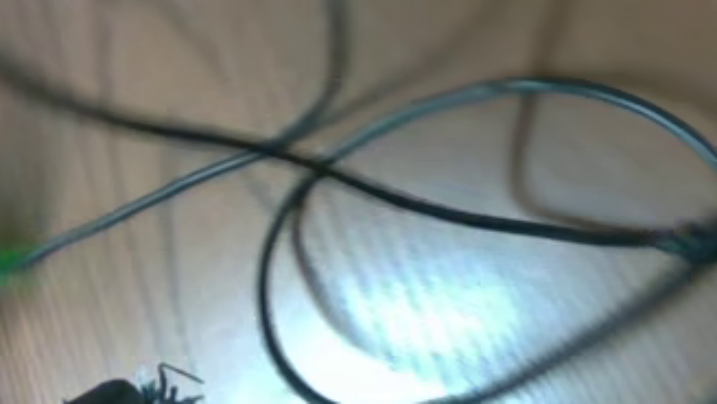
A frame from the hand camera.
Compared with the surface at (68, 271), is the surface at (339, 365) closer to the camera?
yes

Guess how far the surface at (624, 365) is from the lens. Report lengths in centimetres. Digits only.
21.6

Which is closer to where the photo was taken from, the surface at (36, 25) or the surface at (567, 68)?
surface at (567, 68)

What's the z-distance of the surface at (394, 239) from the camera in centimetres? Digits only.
26.2

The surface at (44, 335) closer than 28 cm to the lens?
no

